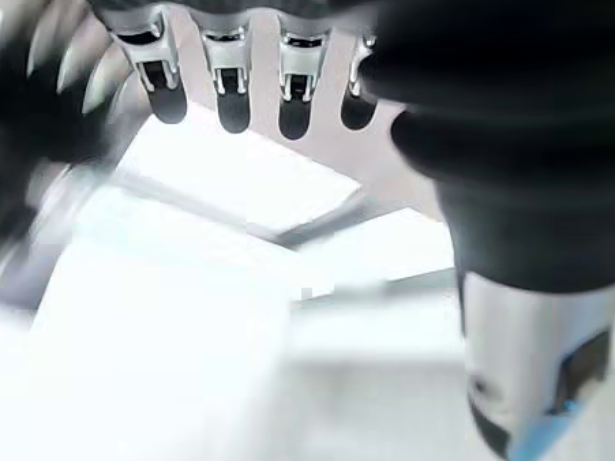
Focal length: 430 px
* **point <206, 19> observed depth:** 10 centimetres
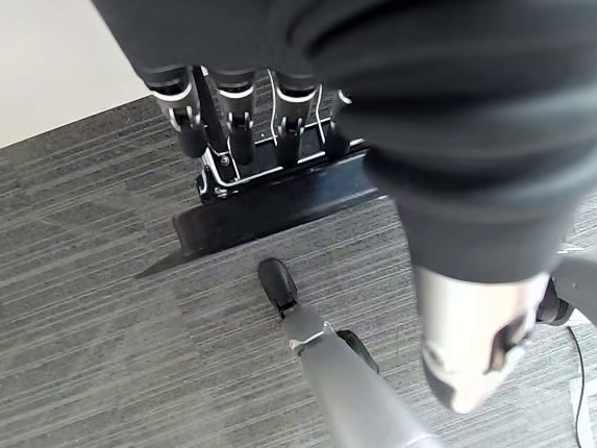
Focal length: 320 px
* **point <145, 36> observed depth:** 8 centimetres
